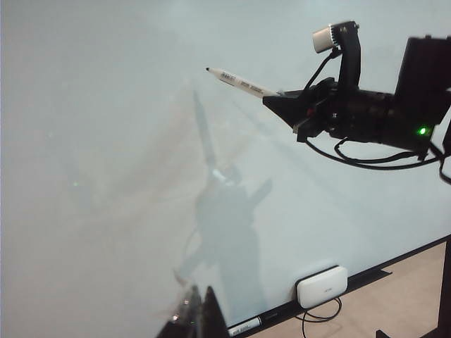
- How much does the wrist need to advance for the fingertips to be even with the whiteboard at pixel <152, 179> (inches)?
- 15.0 inches
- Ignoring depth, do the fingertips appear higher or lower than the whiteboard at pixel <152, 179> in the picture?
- lower
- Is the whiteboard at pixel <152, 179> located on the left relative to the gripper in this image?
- yes
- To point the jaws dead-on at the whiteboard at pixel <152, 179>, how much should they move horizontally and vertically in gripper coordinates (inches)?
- left by 4.8 inches, down by 7.3 inches
